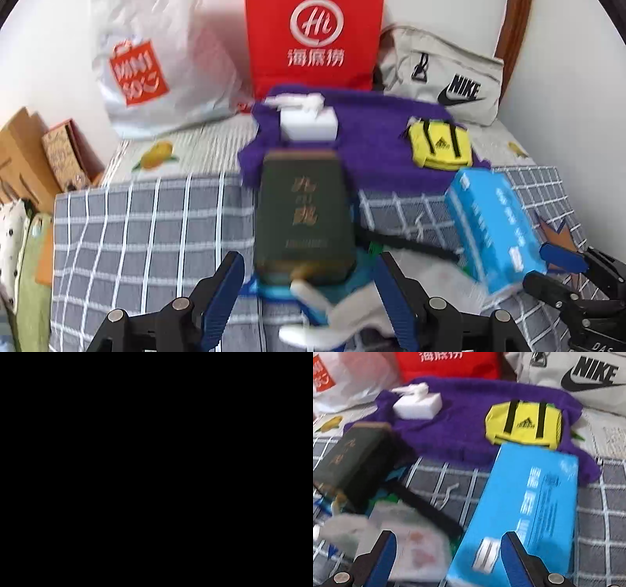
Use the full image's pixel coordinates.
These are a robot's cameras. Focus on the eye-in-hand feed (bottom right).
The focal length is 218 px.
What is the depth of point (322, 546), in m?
0.241
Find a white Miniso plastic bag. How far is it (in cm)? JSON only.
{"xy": [328, 356], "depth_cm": 35.8}
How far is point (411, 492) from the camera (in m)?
0.275
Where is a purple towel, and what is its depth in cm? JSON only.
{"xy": [465, 423], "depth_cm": 35.6}
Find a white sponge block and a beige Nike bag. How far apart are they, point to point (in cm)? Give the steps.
White sponge block: pixel (418, 405), depth ≈ 37.1 cm
Beige Nike bag: pixel (586, 370), depth ≈ 30.3 cm
Gap in the image plane ≈ 31.3 cm
Depth gap = 37.1 − 30.3 = 6.8 cm
Total distance = √(gap in the image plane² + depth gap²) = √(31.3² + 6.8²) = 32.0 cm
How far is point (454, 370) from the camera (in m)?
0.426
